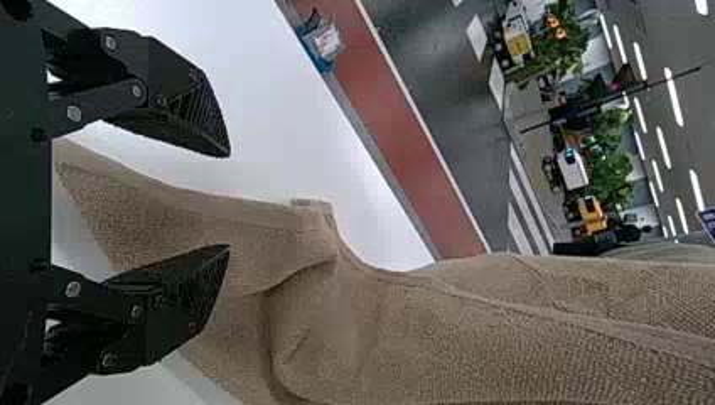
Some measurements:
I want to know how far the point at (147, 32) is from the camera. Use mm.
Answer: about 266 mm
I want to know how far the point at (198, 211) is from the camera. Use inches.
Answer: about 9.4 in
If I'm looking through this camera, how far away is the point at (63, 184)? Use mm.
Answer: about 197 mm
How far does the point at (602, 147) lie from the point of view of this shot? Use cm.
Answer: about 821.7 cm
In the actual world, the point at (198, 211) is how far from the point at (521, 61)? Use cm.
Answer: about 862.3 cm
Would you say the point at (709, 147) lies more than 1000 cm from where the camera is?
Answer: no
